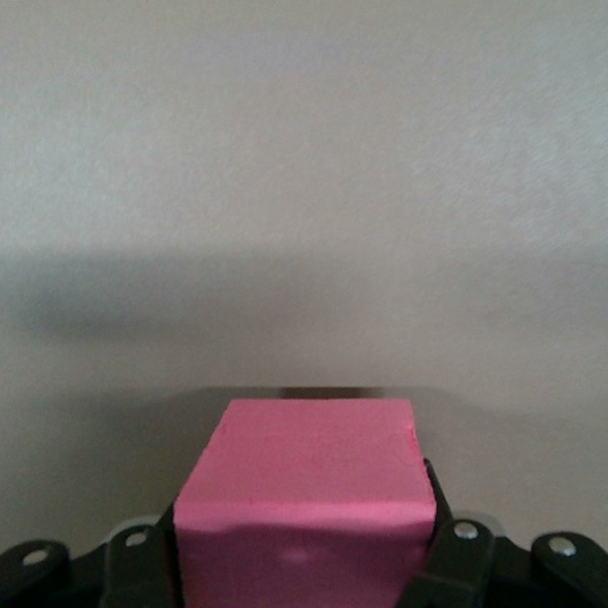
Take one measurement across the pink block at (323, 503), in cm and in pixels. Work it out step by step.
Physical span ≈ 5.7 cm
Endpoints: (176, 503), (434, 503)
Apparent span = 434 - 176 = 258 px
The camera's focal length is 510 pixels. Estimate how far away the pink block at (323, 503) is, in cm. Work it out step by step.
Depth = focal length × physical span / apparent span = 510 × 5.7 / 258 = 11.3 cm
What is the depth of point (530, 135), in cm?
18.2
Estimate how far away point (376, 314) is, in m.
0.192
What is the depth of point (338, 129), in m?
0.184
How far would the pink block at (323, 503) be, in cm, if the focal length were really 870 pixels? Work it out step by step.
Depth = focal length × physical span / apparent span = 870 × 5.7 / 258 = 19.2 cm
